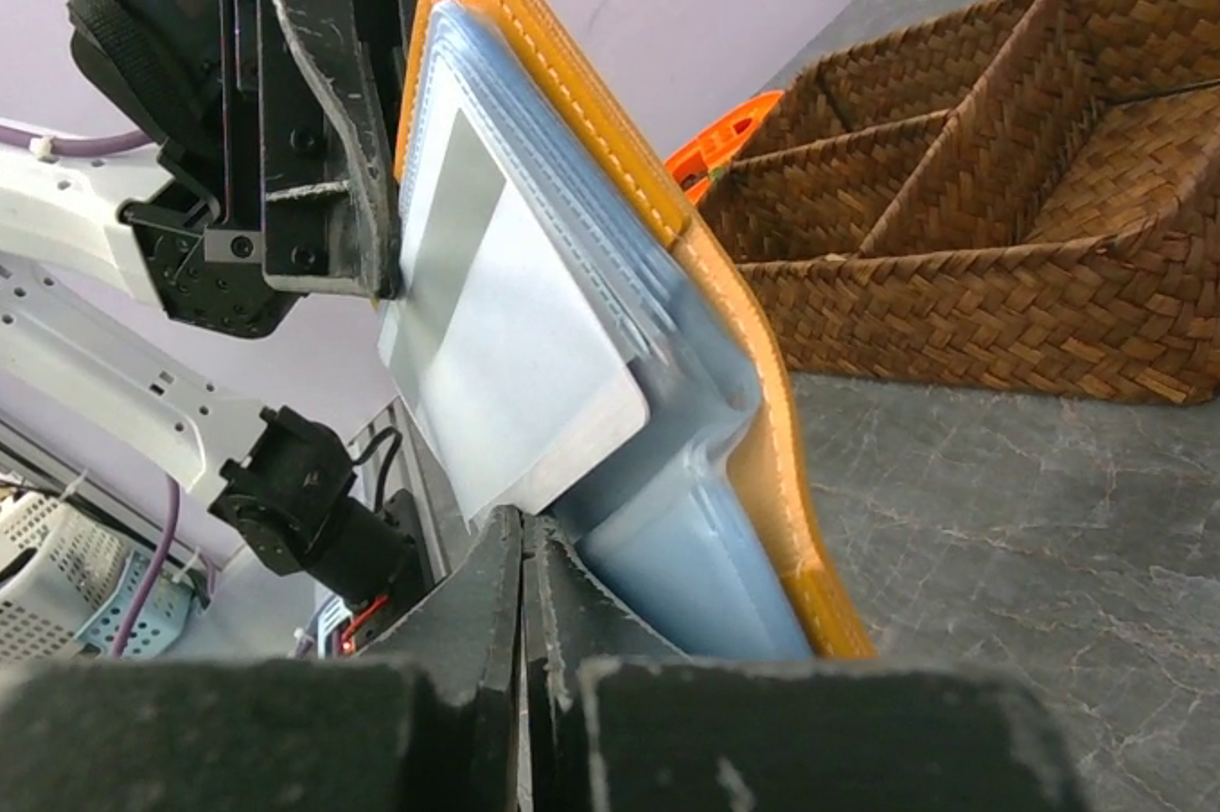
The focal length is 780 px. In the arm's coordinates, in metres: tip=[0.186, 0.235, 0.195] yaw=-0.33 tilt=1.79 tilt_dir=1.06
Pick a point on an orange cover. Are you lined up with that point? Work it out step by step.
Orange cover: pixel (771, 484)
Spot straight below the gripper: (523, 519)
Offset right in the picture ≈ 0.049 m
Offset up in the picture ≈ -0.039 m (as if seen from straight overhead; perspective puts the point's pixel above the landing spot)
Picture right, in the arm's axes = (cos(yaw), sin(yaw)) = (cos(-0.33), sin(-0.33)) = (0.946, -0.324)
Picture up, in the arm's axes = (-sin(yaw), cos(yaw)) = (0.324, 0.946)
Move = offset right · picture right + offset up · picture up = 0.049 · (0.946, -0.324) + (-0.039) · (0.324, 0.946) = (0.034, -0.053) m
New position = tip + move = (0.186, 0.235) + (0.034, -0.053) = (0.220, 0.182) m
Length of the move = √(0.034² + (-0.053)²) = 0.063 m
Lined up (within 0.02 m)? 0.063 ≥ 0.02, so no
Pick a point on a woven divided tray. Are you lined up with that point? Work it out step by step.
Woven divided tray: pixel (998, 209)
Spot straight below the gripper: (523, 519)
Offset right in the picture ≈ 0.159 m
Offset up in the picture ≈ 0.244 m
Picture right, in the arm's axes = (cos(yaw), sin(yaw)) = (cos(-0.33), sin(-0.33)) = (0.946, -0.324)
Picture up, in the arm's axes = (-sin(yaw), cos(yaw)) = (0.324, 0.946)
Move = offset right · picture right + offset up · picture up = 0.159 · (0.946, -0.324) + 0.244 · (0.324, 0.946) = (0.229, 0.179) m
New position = tip + move = (0.186, 0.235) + (0.229, 0.179) = (0.415, 0.414) m
Length of the move = √(0.229² + 0.179²) = 0.291 m
Lined up (within 0.02 m)? 0.291 ≥ 0.02, so no
